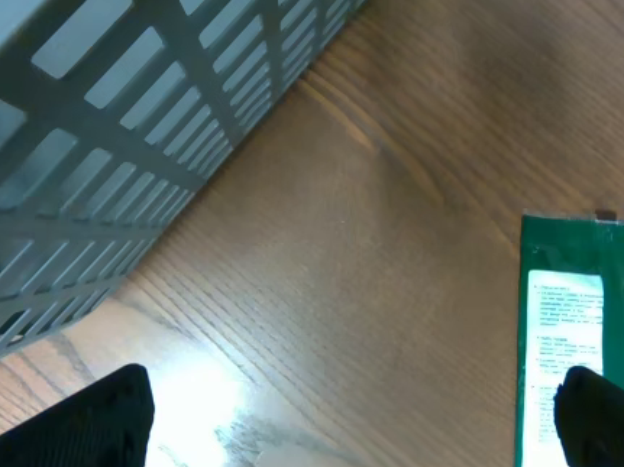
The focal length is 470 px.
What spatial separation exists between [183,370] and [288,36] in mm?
233

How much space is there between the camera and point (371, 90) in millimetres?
346

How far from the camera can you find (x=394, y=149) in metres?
0.342

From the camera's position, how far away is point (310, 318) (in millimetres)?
334

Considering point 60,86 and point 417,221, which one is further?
point 417,221

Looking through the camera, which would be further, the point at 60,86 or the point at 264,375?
the point at 264,375

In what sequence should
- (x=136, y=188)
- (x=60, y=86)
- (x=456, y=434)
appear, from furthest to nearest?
1. (x=456, y=434)
2. (x=136, y=188)
3. (x=60, y=86)

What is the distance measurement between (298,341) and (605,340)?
220 mm

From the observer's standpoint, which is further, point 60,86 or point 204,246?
point 204,246

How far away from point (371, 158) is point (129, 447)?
0.280m

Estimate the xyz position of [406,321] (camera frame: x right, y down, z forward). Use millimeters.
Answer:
(68, 63, 331)

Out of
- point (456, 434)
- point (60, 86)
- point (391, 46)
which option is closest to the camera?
point (60, 86)

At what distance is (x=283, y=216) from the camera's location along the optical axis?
1.117 feet

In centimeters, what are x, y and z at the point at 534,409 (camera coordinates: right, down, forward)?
(15.8, 12.5, 32.1)

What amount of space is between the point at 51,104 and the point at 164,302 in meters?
0.240

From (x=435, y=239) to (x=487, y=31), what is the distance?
0.166 meters

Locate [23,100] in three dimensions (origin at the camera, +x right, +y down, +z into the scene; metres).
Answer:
(-0.062, -0.029, 0.106)

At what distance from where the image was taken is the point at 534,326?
32.4cm

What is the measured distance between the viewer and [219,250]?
13.38 inches

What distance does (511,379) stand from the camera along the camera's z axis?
32.6 centimetres

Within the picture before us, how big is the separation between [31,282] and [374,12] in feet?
0.960

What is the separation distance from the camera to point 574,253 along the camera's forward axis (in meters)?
0.328

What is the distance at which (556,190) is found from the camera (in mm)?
335
